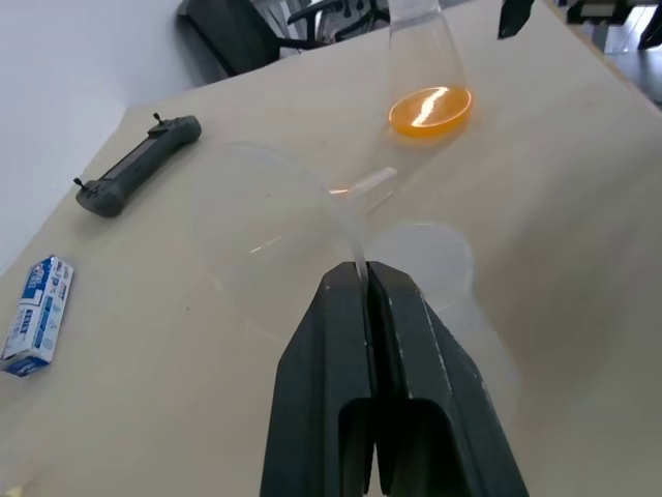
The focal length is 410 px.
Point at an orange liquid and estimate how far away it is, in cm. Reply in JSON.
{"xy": [428, 113], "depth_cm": 46.2}
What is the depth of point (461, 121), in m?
0.44
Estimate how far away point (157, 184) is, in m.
0.60
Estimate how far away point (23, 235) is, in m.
0.61
